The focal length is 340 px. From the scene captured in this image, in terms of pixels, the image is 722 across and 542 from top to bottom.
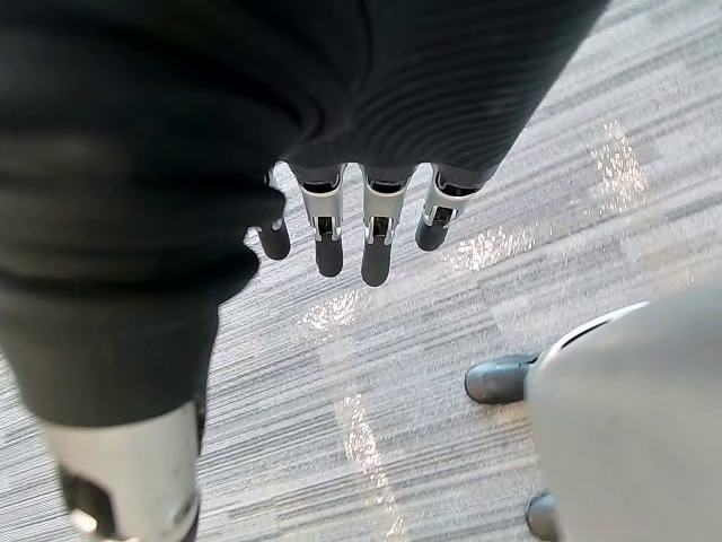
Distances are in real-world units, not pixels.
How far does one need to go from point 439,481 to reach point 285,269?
1.453 ft

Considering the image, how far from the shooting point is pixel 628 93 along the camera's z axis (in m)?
0.530

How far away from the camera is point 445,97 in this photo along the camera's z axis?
0.056 metres

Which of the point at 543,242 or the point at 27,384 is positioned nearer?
the point at 27,384

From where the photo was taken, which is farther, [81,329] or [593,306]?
[593,306]

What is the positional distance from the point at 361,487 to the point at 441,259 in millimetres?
396

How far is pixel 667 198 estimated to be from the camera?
0.496m

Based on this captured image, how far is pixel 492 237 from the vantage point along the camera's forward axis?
0.557 m

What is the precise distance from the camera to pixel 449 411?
535 mm

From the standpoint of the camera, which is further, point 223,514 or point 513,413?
point 223,514

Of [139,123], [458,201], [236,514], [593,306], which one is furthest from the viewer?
[236,514]

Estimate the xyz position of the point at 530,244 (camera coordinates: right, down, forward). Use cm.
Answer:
(28.2, -6.8, 53.9)

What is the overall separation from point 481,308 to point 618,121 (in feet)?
1.190

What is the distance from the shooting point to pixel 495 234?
55.7 centimetres

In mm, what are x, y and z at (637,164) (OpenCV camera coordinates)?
(434, -187, 515)

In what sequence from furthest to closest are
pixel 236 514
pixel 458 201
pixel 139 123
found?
pixel 236 514 → pixel 458 201 → pixel 139 123

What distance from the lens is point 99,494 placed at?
2.07 inches

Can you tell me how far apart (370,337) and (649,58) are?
63.1 centimetres

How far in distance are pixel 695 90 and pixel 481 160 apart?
70.2 centimetres

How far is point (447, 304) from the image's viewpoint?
0.560 meters

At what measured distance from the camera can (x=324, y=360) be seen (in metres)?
0.609

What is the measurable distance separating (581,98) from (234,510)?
0.923m

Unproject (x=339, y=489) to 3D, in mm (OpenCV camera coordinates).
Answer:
(-21, 335, 569)
